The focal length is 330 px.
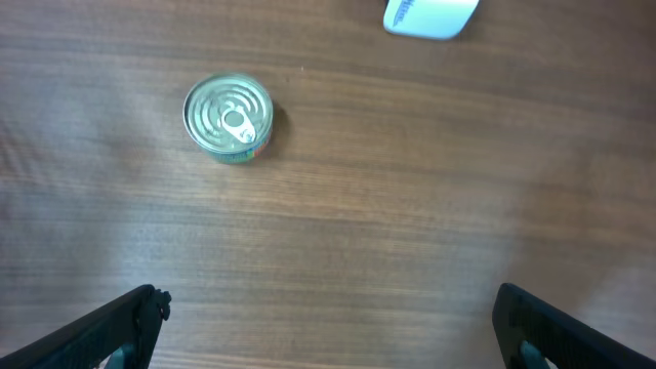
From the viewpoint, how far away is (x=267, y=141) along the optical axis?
31.2cm

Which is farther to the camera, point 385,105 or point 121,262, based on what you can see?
point 385,105

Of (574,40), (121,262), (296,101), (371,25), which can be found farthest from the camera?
(574,40)

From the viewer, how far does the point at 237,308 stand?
0.929ft

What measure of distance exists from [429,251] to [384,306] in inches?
2.68

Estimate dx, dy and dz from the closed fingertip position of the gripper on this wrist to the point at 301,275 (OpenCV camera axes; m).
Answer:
(-0.023, 0.046, 0.201)

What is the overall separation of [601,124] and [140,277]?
0.509 m

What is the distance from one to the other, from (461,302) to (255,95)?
10.60 inches

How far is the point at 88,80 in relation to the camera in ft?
1.011

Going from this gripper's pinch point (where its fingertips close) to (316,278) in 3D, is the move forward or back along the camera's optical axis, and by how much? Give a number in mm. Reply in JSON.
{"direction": "forward", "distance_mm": 203}

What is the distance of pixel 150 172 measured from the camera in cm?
29.7

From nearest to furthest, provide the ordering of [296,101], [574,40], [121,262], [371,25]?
1. [121,262]
2. [296,101]
3. [371,25]
4. [574,40]

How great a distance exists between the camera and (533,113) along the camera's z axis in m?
0.372

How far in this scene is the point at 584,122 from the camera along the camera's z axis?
37.9cm

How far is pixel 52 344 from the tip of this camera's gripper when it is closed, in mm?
61

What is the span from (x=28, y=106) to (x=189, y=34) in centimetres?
15.7

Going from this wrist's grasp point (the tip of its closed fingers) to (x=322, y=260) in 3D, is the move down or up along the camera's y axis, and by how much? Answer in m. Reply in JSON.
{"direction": "down", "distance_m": 0.035}

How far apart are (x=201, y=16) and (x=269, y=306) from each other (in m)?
0.295

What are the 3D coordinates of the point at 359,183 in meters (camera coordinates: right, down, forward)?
(0.030, -0.001, 0.323)

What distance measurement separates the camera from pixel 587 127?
0.379m

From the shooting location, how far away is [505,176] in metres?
0.348

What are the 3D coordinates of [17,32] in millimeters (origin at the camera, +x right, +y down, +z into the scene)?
(-291, -144, 309)

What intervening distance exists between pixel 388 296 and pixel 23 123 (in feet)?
1.187

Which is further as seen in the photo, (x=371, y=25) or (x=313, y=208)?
(x=371, y=25)

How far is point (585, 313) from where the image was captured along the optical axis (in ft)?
1.072

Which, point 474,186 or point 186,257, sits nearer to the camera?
point 186,257

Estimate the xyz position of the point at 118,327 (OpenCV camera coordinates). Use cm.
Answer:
(-4.9, 3.3, 7.7)
